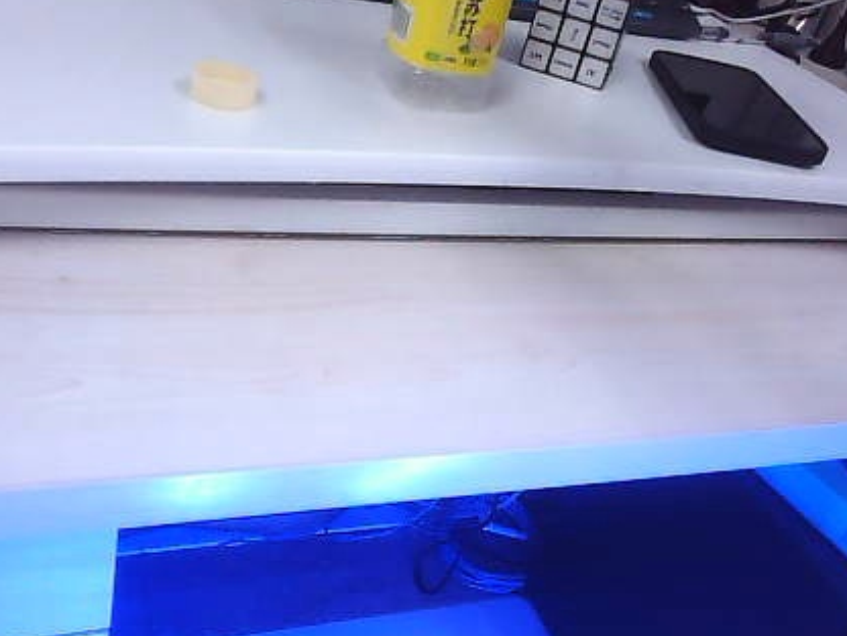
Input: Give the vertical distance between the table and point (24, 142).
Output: 0.0 centimetres.
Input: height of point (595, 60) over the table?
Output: 1.8 centimetres.
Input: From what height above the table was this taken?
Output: 18.6 centimetres.
